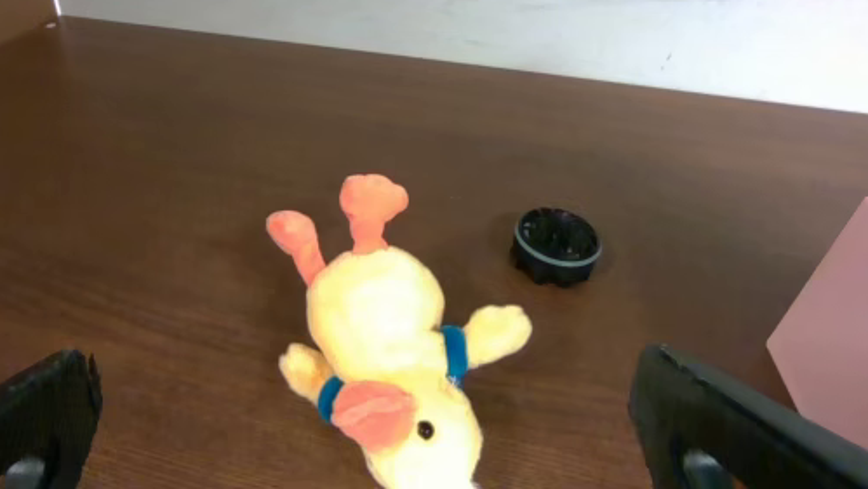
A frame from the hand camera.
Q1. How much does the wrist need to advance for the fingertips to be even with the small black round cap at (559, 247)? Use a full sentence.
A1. In the gripper's forward direction, the gap from the tips to the small black round cap at (559, 247) measures 22.7 cm.

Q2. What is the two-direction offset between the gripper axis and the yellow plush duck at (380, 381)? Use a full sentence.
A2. The alignment correction needed for the yellow plush duck at (380, 381) in the tool frame is 0.5 cm right and 10.2 cm down.

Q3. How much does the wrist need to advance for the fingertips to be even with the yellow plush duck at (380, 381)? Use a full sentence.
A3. In the gripper's forward direction, the gap from the tips to the yellow plush duck at (380, 381) measures 9.7 cm.

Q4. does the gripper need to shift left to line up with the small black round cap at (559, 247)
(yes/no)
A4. No.

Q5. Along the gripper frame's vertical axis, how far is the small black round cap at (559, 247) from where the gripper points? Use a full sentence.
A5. The up/down offset of the small black round cap at (559, 247) from the tool axis, in the gripper frame, is 12.3 cm down.

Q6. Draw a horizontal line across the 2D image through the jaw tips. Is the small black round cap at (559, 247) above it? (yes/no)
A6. Yes.

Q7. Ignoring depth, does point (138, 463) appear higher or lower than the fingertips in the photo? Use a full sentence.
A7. Point (138, 463) is lower in the photo.

